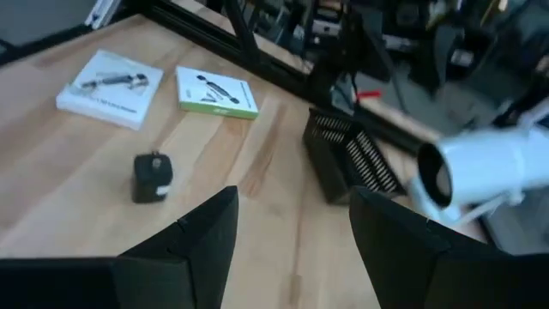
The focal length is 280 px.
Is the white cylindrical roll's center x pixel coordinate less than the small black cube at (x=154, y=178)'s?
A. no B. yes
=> A
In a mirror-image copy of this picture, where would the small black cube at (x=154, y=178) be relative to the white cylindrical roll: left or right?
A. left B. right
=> B
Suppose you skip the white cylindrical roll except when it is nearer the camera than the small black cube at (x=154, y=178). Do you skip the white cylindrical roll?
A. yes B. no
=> A
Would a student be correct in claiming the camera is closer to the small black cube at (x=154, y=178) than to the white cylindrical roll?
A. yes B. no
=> A
